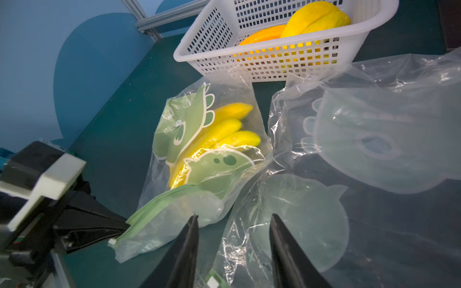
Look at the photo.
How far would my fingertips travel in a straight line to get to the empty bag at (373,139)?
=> Looks like 228 millimeters.
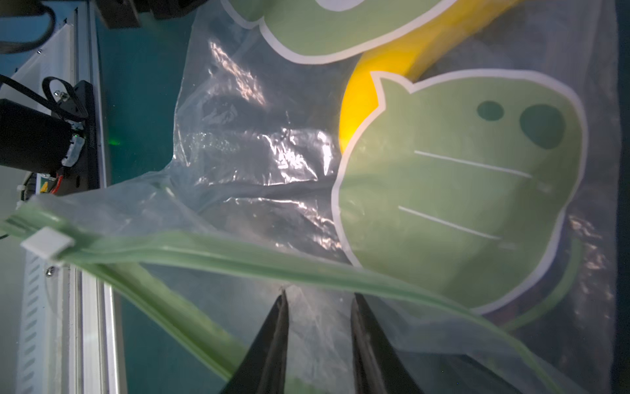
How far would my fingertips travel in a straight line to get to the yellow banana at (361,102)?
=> Looks like 101 millimeters.
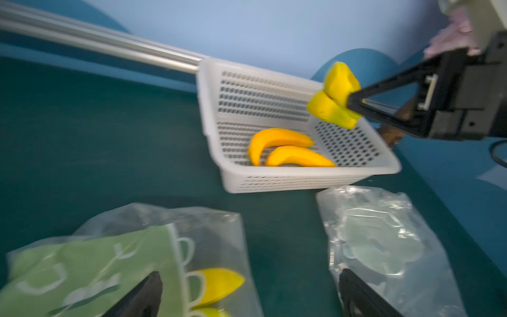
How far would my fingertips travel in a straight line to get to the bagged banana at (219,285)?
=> Looks like 115 millimeters.
